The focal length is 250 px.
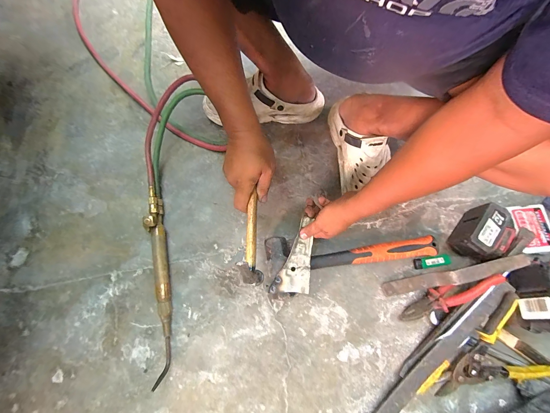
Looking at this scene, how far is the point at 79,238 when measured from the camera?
581 millimetres

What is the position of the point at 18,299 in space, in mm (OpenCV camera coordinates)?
(-549, 199, 540)

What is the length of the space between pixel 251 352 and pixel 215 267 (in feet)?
0.633

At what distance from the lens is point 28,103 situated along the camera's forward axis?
67.5cm

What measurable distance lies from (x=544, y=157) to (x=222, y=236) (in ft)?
1.803

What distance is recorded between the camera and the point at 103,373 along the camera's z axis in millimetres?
508

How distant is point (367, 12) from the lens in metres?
0.265

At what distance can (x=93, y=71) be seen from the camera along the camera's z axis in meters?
0.716

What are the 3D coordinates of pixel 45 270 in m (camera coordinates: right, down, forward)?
(-0.508, 0.141, 0.558)

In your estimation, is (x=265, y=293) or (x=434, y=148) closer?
(x=434, y=148)

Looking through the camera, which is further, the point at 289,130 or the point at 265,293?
the point at 289,130

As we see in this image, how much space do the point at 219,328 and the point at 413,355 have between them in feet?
1.333

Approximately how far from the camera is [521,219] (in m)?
0.559

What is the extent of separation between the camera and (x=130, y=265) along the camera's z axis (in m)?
0.570

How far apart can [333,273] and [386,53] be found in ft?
1.408

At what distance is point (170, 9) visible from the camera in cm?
32.0

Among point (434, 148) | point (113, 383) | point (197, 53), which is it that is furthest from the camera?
point (113, 383)

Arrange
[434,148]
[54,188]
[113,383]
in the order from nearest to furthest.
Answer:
[434,148], [113,383], [54,188]

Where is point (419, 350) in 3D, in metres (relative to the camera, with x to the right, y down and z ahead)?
(0.296, 0.294, 0.518)

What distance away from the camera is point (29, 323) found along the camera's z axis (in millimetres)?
528

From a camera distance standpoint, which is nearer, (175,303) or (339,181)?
(175,303)

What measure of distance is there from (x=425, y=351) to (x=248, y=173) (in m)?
0.495

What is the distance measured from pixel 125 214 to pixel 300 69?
1.745ft
